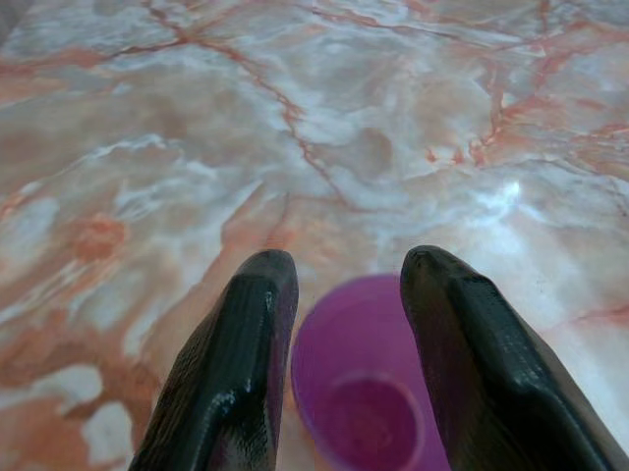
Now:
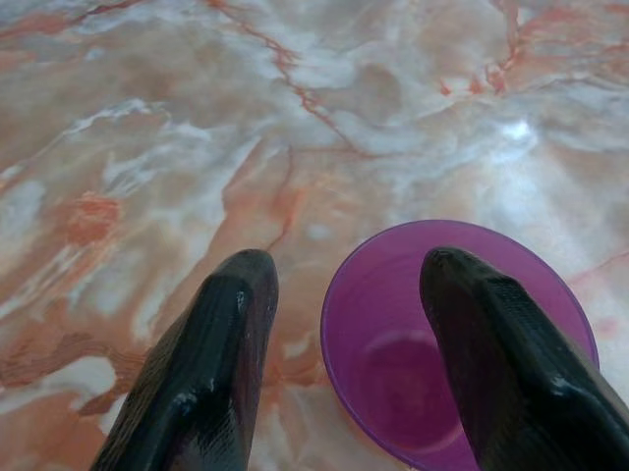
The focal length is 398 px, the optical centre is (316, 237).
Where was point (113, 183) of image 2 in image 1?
[123, 208]
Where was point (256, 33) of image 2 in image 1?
[269, 87]
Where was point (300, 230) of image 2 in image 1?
hidden
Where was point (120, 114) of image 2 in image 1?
[138, 146]
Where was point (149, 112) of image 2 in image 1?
[164, 147]
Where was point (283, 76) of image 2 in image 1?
[289, 128]
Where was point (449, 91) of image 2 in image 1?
[435, 159]
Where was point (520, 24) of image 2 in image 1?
[503, 106]
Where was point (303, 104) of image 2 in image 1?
[304, 156]
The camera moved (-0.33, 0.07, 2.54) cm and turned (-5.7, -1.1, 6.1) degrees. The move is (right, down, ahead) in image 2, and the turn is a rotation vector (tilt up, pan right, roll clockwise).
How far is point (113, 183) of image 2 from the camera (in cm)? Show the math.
Match in image 1: (123, 208)
Lens distortion: small
Corrected for the turn = (123, 208) rotated by (5.7, 1.1, -6.1) degrees = (126, 189)
Parallax in x = 126 - 113 = 13 px
Pixels from centre = 126 - 316 = -190 px
Depth = (focal length * move right - pixels from centre * move ahead) / parallax = (398 * (-0.33) - (-190) * 2.54) / 13 = (-131.34 - (-482.6)) / 13 = 351.26 / 13 = 27.0 cm
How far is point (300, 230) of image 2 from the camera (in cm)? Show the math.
Match in image 1: hidden, so can't triangulate
Depth: about 23.5 cm
